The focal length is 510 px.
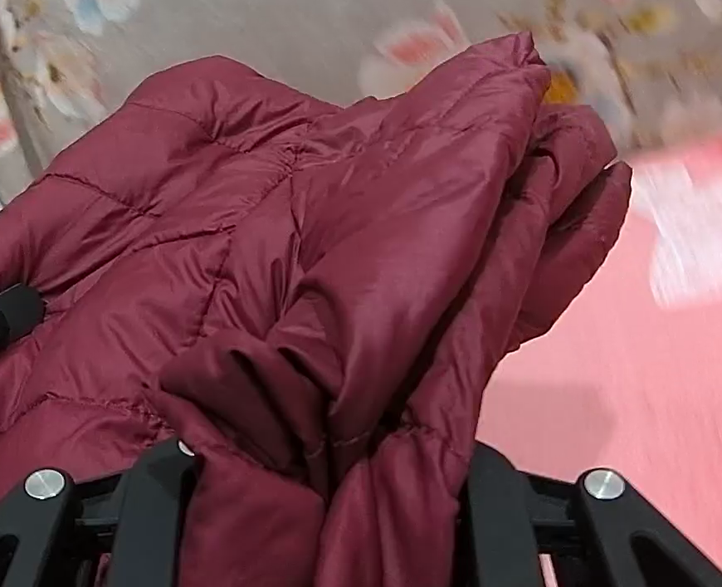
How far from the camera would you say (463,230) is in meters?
0.103

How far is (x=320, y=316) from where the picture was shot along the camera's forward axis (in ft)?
0.337

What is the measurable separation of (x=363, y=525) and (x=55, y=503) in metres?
0.052

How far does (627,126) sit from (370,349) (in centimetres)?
66.4

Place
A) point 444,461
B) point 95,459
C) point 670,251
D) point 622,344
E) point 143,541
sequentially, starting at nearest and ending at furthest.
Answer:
1. point 143,541
2. point 444,461
3. point 95,459
4. point 622,344
5. point 670,251

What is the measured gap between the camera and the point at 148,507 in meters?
0.070

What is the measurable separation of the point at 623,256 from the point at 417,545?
518mm

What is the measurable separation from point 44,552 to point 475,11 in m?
0.615

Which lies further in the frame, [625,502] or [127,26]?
[127,26]

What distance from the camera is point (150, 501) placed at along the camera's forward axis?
7.1cm

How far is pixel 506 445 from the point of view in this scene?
388 millimetres

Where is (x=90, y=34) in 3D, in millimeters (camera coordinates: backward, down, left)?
(-599, -366, 394)

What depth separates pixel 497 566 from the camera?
0.061 meters

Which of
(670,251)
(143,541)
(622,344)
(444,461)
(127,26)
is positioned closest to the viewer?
(143,541)

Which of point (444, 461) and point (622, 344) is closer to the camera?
point (444, 461)

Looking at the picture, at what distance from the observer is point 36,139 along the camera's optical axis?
0.727 meters

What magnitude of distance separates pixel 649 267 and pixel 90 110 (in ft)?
2.639

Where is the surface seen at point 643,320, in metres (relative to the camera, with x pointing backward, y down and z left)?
(-0.424, 0.033, -0.261)

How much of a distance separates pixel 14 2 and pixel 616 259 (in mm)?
931

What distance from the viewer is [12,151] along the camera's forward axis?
0.686 metres

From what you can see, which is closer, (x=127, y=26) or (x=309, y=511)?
(x=309, y=511)

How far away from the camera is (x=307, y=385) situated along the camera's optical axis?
0.096 meters

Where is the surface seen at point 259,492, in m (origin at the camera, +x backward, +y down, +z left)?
(-0.085, 0.036, 0.017)
